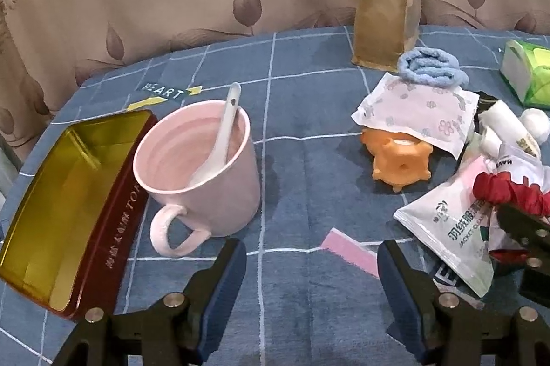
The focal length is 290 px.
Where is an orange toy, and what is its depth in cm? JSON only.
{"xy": [402, 155], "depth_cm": 21.0}
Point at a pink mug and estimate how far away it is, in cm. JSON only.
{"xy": [218, 206], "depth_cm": 19.2}
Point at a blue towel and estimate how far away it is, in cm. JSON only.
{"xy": [423, 65], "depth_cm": 24.3}
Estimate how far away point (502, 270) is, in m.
0.171
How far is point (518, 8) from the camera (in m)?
0.418
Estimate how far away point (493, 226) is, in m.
0.160
